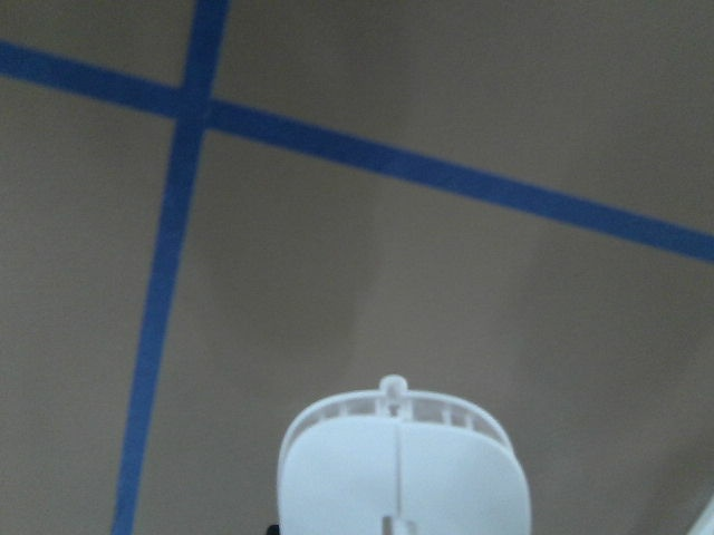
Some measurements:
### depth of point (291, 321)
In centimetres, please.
about 21.3 cm

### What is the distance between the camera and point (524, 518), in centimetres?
about 14.2 cm

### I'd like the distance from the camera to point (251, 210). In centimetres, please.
about 19.4 cm

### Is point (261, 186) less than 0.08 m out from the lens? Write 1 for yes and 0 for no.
0

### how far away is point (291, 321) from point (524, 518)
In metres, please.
about 0.112 m

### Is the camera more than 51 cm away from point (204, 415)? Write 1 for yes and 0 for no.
0

